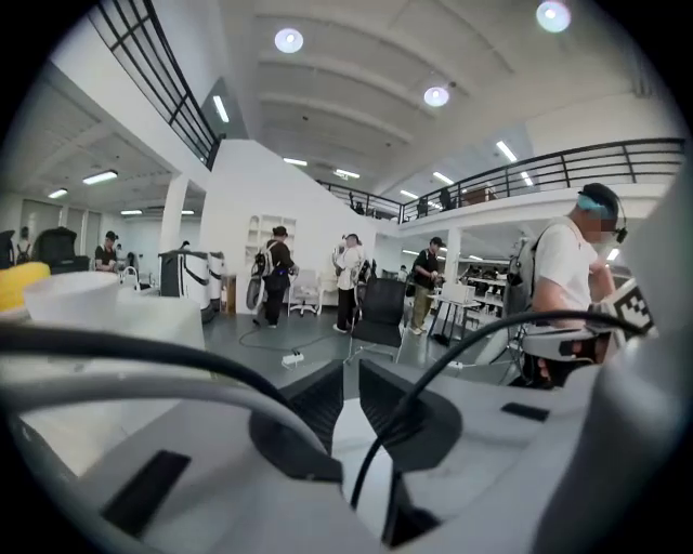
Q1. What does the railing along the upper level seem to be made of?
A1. The railing seems to be made of dark metal.

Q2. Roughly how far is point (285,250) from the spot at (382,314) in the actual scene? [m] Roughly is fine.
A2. 1.6 m

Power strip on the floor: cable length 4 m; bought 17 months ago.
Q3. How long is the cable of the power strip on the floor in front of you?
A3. The power strip's cable is 4 m long.

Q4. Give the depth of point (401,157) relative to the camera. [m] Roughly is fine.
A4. 4.7 m

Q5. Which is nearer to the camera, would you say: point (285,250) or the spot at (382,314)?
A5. The spot at (382,314)

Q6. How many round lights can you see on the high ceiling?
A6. There are three round lights on the high ceiling.

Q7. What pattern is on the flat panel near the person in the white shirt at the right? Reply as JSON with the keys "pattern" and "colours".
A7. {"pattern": "blocky squares, like a printed marker", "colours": ["black", "white"]}

